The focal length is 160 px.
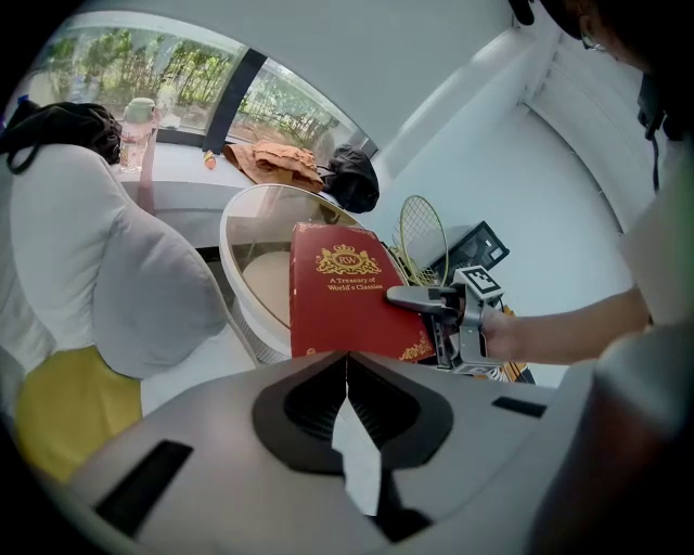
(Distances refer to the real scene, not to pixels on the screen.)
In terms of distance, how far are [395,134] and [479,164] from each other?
121.3cm

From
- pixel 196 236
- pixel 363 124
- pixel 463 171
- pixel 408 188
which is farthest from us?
pixel 463 171

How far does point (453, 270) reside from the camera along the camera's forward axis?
1417 mm

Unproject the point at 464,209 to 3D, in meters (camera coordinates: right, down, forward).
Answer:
(1.271, -0.712, 1.512)

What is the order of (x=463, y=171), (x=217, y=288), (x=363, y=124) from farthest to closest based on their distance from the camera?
(x=463, y=171), (x=363, y=124), (x=217, y=288)

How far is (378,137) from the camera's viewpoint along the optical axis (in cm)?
81.5

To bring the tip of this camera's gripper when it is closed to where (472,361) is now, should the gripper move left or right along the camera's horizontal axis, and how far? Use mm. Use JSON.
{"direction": "right", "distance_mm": 139}

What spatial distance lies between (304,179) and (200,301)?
59.0 cm

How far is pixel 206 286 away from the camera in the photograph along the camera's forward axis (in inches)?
8.96

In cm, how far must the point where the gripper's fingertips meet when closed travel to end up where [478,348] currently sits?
16.6

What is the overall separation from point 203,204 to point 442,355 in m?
0.694

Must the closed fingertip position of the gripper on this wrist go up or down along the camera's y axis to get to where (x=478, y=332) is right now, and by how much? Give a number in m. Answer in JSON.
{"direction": "down", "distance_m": 0.023}

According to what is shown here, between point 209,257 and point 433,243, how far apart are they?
2.014m

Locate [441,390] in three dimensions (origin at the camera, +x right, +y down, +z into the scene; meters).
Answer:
(0.038, 0.048, 0.053)

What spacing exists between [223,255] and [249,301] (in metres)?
0.086

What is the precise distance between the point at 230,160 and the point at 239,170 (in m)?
0.071

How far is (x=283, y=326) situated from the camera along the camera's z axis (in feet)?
0.662

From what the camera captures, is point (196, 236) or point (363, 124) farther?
point (363, 124)

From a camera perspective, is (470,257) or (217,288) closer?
(217,288)

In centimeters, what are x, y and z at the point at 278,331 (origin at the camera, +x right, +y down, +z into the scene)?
(-9.2, 7.4, 19.9)

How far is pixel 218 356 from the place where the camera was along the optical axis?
0.759ft

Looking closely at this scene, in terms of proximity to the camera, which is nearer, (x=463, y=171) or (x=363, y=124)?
(x=363, y=124)

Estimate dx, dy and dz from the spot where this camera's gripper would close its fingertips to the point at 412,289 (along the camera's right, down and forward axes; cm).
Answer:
(8.0, -3.2, 10.7)

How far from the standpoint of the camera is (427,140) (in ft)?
2.664

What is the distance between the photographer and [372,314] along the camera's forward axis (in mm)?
202

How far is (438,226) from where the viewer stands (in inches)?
66.92

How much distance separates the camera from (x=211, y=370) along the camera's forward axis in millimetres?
215
